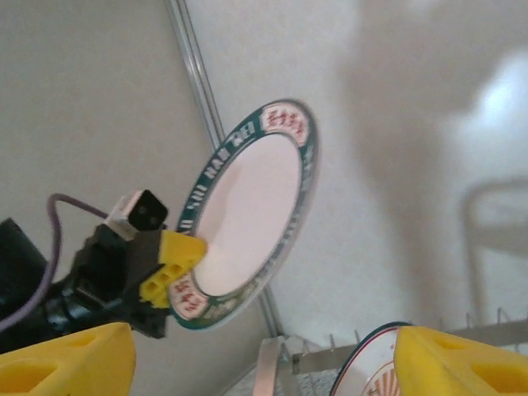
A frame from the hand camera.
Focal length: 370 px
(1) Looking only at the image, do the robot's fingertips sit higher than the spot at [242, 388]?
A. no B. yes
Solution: B.
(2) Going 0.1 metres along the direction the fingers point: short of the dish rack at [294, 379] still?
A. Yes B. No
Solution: A.
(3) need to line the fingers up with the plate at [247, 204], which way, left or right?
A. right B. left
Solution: B.
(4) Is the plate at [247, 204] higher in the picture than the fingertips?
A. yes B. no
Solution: A.
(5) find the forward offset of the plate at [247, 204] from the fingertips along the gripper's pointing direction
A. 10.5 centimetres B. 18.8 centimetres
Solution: B.
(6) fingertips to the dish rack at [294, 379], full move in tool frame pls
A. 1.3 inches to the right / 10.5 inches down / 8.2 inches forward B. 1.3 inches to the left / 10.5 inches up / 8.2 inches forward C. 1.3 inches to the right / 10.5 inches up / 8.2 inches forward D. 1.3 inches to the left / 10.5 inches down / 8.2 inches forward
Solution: A.
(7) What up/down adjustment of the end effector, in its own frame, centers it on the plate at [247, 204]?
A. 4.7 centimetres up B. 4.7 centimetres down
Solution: B.
